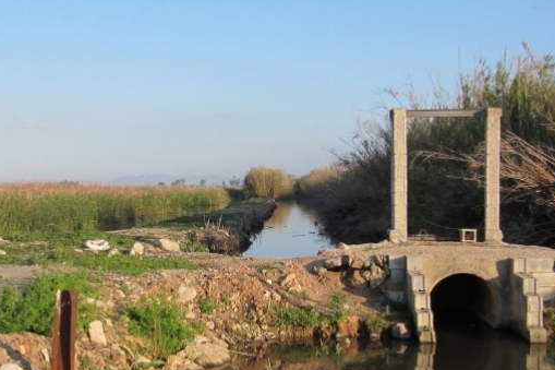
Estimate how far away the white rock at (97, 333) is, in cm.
1087.5
